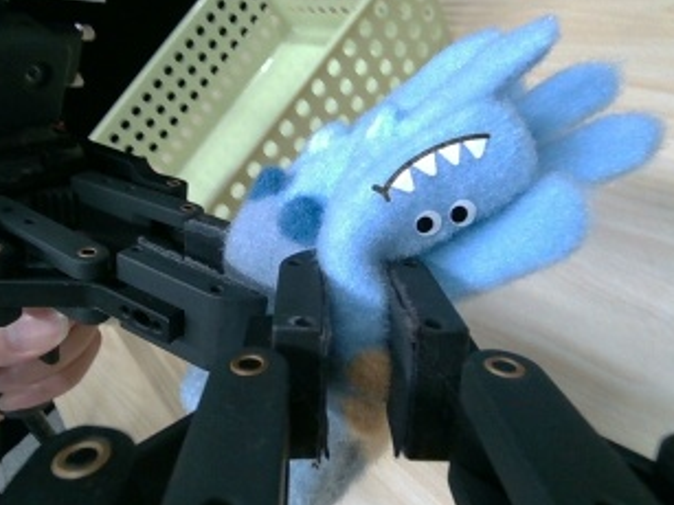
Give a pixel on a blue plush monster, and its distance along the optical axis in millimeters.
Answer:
(x=451, y=196), 93 millimetres
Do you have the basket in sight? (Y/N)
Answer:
Y
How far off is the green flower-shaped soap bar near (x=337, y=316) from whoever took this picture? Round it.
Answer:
Green flower-shaped soap bar not found
